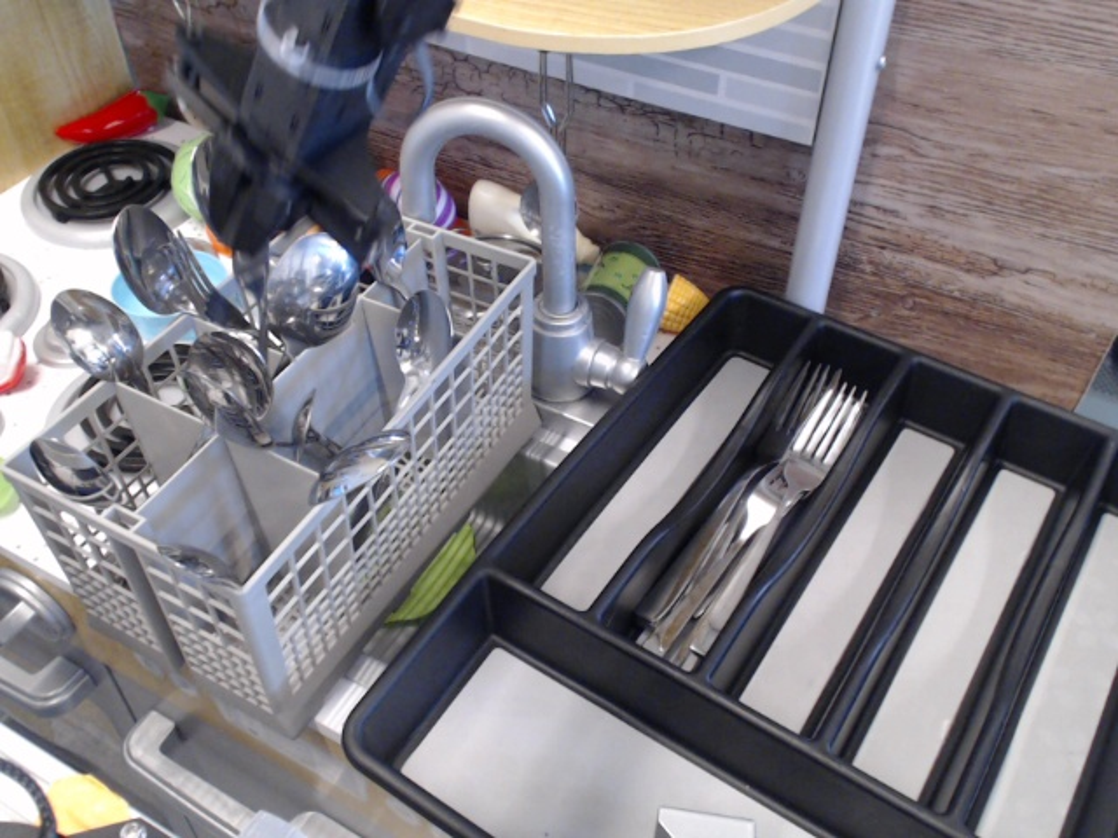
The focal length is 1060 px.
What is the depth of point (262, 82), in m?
0.356
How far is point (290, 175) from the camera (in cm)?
38.3
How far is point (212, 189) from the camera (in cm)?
40.0
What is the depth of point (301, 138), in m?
0.363
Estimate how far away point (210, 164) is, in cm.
39.2
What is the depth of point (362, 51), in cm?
34.3
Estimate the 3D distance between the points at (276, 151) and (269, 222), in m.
0.031
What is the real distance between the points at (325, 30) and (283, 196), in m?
0.071
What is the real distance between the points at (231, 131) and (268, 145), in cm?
2.1
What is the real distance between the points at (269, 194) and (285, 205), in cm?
0.7
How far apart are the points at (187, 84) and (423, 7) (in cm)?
11.0
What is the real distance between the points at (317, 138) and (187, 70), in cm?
6.2
